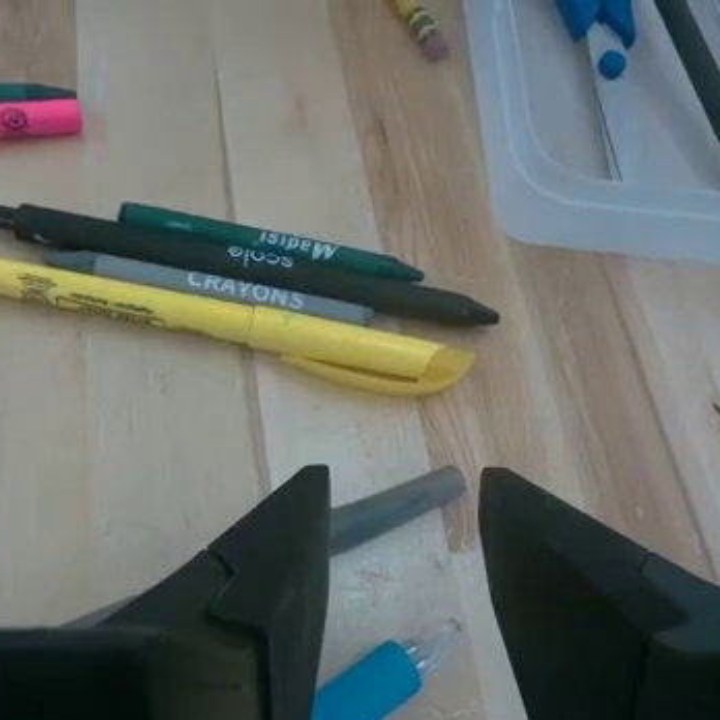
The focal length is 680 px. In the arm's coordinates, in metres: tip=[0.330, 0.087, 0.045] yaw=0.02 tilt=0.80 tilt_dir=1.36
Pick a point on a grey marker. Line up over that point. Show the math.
Grey marker: at (383, 507)
Spot straight below the gripper: (329, 554)
Offset right in the picture: about 0.014 m
Offset up in the picture: about 0.012 m
Picture right, in the arm's axes = (cos(yaw), sin(yaw)) = (cos(0.02), sin(0.02)) = (1.000, 0.020)
Picture up, in the arm's axes = (-sin(yaw), cos(yaw)) = (-0.020, 1.000)
Move = offset right * picture right + offset up * picture up = 0.014 * (1.000, 0.020) + 0.012 * (-0.020, 1.000) = (0.014, 0.012) m
Target = tip + move = (0.330, 0.087) + (0.014, 0.012) = (0.344, 0.099) m
Length of the move = sqrt(0.014^2 + 0.012^2) = 0.018 m
Lined up before moving (within 0.02 m)? 0.018 < 0.02, so yes
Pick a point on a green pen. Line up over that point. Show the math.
Green pen: at (189, 224)
Spot straight below the gripper: (329, 554)
Offset right in the picture: about -0.042 m
Offset up in the picture: about 0.087 m
Picture right, in the arm's axes = (cos(yaw), sin(yaw)) = (cos(0.02), sin(0.02)) = (1.000, 0.020)
Picture up, in the arm's axes = (-sin(yaw), cos(yaw)) = (-0.020, 1.000)
Move = offset right * picture right + offset up * picture up = -0.042 * (1.000, 0.020) + 0.087 * (-0.020, 1.000) = (-0.044, 0.086) m
Target = tip + move = (0.330, 0.087) + (-0.044, 0.086) = (0.286, 0.173) m
Length of the move = sqrt((-0.044)^2 + 0.086^2) = 0.097 m
Lined up before moving (within 0.02 m)? 0.097 >= 0.02, so no
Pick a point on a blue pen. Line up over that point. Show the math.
Blue pen: at (375, 683)
Spot straight below the gripper: (329, 554)
Offset right in the picture: about 0.009 m
Offset up in the picture: about -0.029 m
Picture right, in the arm's axes = (cos(yaw), sin(yaw)) = (cos(0.02), sin(0.02)) = (1.000, 0.020)
Picture up, in the arm's axes = (-sin(yaw), cos(yaw)) = (-0.020, 1.000)
Move = offset right * picture right + offset up * picture up = 0.009 * (1.000, 0.020) + (-0.029) * (-0.020, 1.000) = (0.010, -0.029) m
Target = tip + move = (0.330, 0.087) + (0.010, -0.029) = (0.340, 0.058) m
Length of the move = sqrt(0.010^2 + (-0.029)^2) = 0.031 m
Lined up before moving (within 0.02 m)? 0.031 >= 0.02, so no
